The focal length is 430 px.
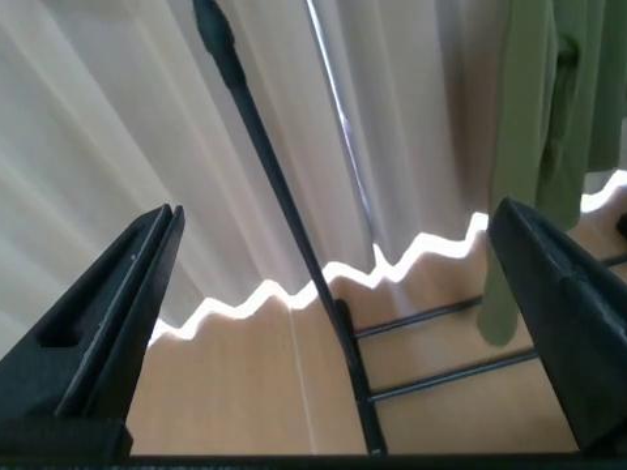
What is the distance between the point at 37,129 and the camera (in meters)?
0.681

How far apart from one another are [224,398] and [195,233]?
0.410 m

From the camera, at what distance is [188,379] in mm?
1061

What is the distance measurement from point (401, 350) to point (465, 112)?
0.521 meters

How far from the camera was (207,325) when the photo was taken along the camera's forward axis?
1.140 m

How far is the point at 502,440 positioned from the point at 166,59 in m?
0.890

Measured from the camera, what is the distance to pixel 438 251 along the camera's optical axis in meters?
1.045

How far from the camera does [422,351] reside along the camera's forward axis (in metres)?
0.949

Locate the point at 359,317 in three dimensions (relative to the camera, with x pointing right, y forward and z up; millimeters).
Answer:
(112, 1036, -200)

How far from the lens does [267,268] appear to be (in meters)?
0.981

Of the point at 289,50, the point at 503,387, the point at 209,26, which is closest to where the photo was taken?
the point at 209,26

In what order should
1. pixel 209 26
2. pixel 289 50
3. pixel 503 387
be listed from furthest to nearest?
pixel 503 387, pixel 289 50, pixel 209 26

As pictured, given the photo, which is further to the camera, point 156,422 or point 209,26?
point 156,422

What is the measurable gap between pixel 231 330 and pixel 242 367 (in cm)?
11.3

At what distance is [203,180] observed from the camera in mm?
791

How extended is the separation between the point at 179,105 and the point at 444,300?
0.719 meters

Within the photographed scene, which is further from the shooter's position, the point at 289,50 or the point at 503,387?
the point at 503,387

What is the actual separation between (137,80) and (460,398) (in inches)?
33.07

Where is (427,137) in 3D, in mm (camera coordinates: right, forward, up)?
(212, 797, 182)

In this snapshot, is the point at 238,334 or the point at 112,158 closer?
the point at 112,158

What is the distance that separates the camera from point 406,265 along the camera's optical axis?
1051mm

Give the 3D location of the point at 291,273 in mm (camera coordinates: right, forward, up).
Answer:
(-51, 1012, -90)

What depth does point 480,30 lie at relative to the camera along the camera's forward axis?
2.202 ft
